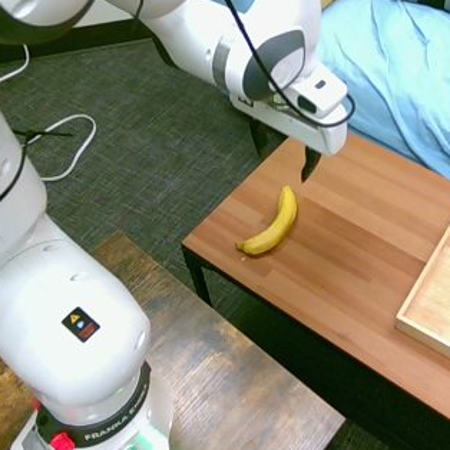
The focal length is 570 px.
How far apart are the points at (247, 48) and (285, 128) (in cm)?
22.2
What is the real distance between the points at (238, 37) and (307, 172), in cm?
30.2
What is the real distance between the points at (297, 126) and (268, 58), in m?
0.198
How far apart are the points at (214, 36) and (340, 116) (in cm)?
22.5
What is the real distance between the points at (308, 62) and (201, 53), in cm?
15.7
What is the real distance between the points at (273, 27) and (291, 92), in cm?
12.4
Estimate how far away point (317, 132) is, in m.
0.842
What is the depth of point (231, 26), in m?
0.700
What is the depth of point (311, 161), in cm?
90.2
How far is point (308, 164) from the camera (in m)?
0.909
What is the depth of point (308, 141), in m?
0.865
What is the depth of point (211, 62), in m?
0.705
